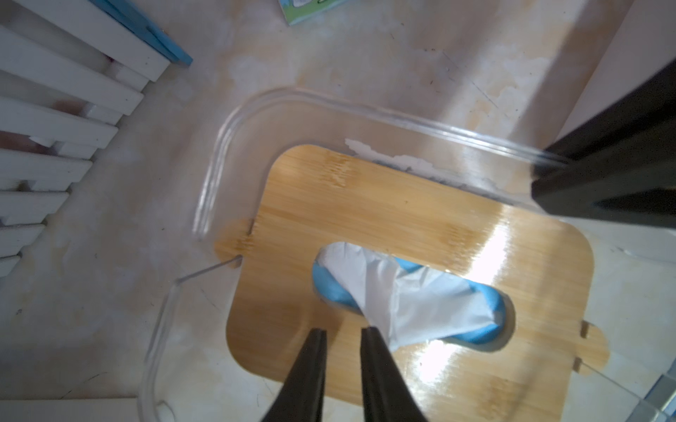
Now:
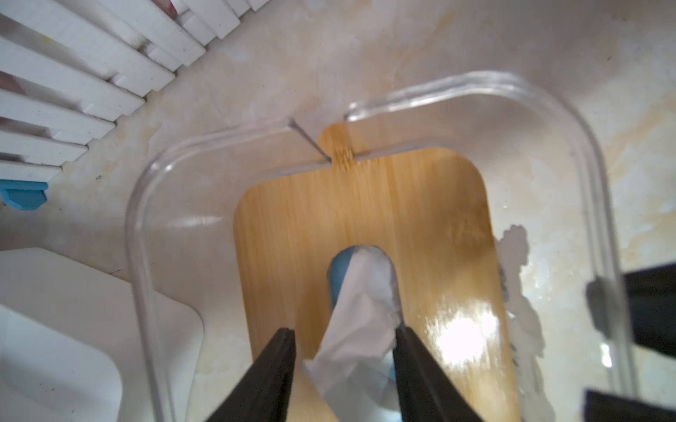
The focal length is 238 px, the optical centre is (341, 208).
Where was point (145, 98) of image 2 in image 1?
[44, 223]
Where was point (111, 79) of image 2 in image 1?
[1, 223]
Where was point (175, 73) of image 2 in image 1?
[68, 191]
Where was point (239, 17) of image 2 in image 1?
[115, 125]
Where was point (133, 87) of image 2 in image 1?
[26, 219]
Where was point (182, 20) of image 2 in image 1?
[55, 150]
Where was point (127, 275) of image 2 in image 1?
[79, 393]
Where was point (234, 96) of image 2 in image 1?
[135, 195]
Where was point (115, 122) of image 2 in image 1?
[19, 254]
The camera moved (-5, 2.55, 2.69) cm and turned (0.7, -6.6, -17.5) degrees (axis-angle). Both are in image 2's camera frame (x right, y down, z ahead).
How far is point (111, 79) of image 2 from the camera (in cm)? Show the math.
Same point in image 1: (1, 223)
Lens distortion: small, but non-square pixels can throw off triangulation
Depth ≈ 16.1 cm
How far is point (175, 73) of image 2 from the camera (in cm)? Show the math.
Same point in image 1: (68, 191)
Lens distortion: small, but non-square pixels can throw off triangulation
Depth ≈ 18.2 cm
